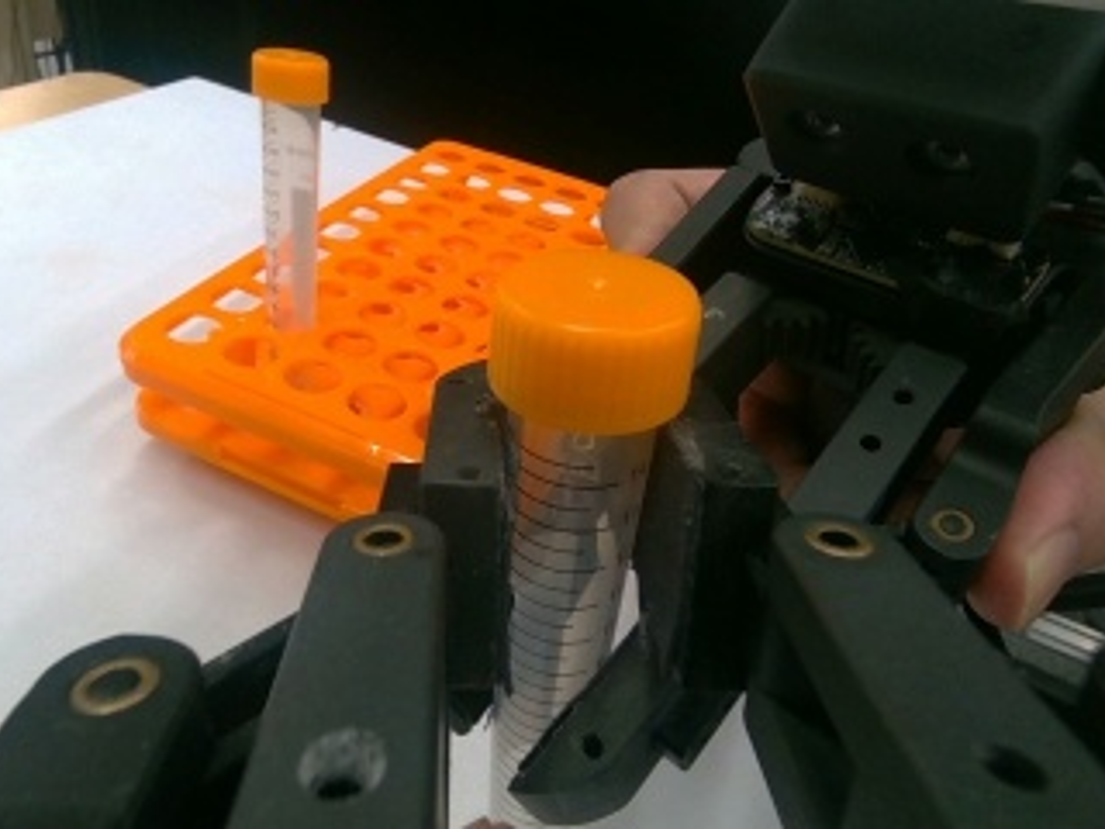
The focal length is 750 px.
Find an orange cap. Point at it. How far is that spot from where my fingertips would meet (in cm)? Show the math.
Where the fingertips would meet: pixel (553, 427), depth ~ 11.2 cm
Orange cap: pixel (592, 340), depth ~ 7.7 cm
Forward = object depth - fingertip depth = 7.7 - 11.2 = -3.5 cm
Right of the fingertips ~ 0.1 cm
Down from the fingertips ~ -1.0 cm
Distance = sqrt(forward**2 + right**2 + down**2) = sqrt((-3.5)**2 + 0.1**2 + (-1.0)**2) = 3.6 cm
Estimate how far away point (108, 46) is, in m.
1.262
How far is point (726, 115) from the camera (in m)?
0.928
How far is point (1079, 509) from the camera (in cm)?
10.6
